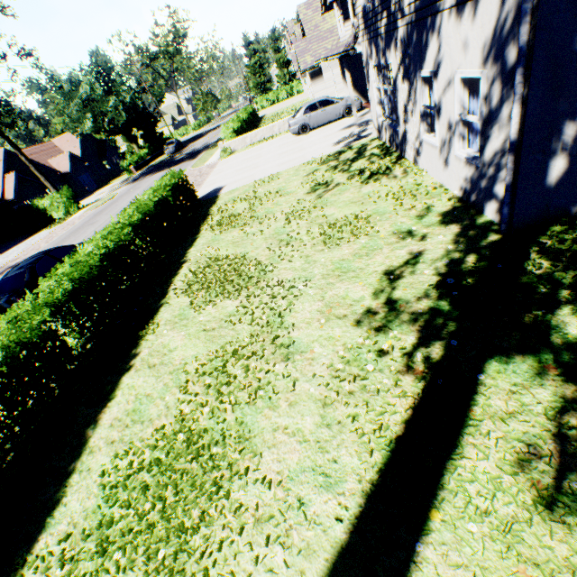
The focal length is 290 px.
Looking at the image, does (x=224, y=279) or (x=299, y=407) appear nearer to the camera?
(x=299, y=407)

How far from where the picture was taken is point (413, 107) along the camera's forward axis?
8133mm

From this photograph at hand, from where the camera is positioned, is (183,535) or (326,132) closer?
(183,535)

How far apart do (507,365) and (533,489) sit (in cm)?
136

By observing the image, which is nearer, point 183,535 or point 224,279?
point 183,535

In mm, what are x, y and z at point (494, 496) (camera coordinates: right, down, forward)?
(1932, 1949, 2705)

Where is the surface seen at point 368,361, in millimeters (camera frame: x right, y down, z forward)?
(1188, 1081, 4297)

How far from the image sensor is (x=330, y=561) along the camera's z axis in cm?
275

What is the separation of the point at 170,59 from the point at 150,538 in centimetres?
8012

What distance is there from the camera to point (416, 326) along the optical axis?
4.47m

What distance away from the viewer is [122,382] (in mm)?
5883

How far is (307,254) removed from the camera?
7.27 m

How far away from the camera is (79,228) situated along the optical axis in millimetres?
21391

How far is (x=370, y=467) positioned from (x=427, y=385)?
1.22 meters

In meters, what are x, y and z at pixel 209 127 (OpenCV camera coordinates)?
(-17.34, -35.37, 63.41)

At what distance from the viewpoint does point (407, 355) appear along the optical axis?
163 inches

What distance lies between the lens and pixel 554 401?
3.12m

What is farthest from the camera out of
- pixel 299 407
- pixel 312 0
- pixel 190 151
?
pixel 190 151

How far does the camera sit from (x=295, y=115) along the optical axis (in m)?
19.0

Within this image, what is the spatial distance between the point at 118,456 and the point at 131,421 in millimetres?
622

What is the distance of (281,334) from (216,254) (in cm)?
481

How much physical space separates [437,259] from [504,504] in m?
3.92

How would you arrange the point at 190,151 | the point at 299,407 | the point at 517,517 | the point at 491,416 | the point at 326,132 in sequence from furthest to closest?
the point at 190,151 → the point at 326,132 → the point at 299,407 → the point at 491,416 → the point at 517,517
